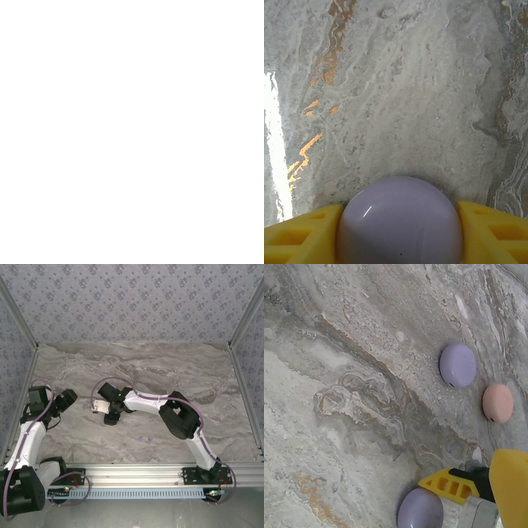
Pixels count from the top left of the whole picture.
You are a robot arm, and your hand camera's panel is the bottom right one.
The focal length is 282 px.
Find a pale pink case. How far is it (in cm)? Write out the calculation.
Location: (498, 403)
Edges: (497, 383), (497, 422)
Apparent size = 422 - 383 = 39 px
Physical size ~ 4.7 cm
Depth = focal length * physical size / apparent size = 282 * 4.7 / 39 = 34.0 cm
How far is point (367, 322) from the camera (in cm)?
24.8
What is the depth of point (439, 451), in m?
0.291
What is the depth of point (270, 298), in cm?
19.7
